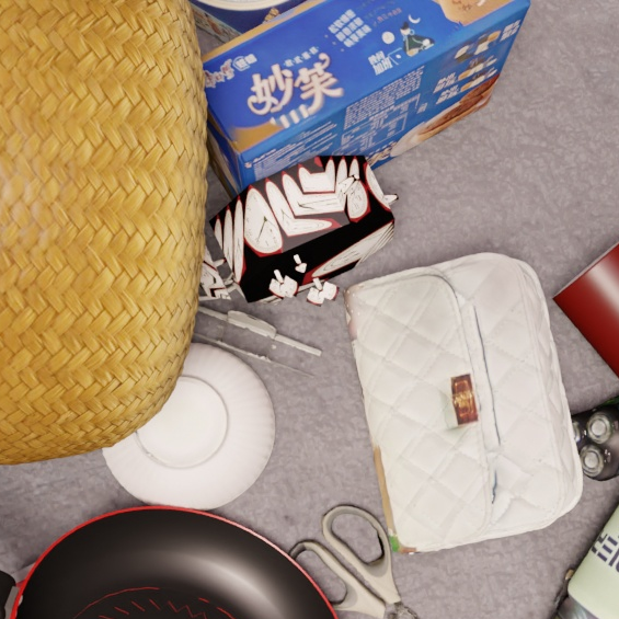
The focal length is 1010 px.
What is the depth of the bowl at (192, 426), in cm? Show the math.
Edges: (254, 370), (144, 502)
Physical size ≈ 11.4 cm
Size in pixels = √((254 − 144)² + (502 − 370)²) = 172 px
Depth = focal length × physical size ÷ size in pixels = 1010 × 11.4 ÷ 172 = 66.9 cm
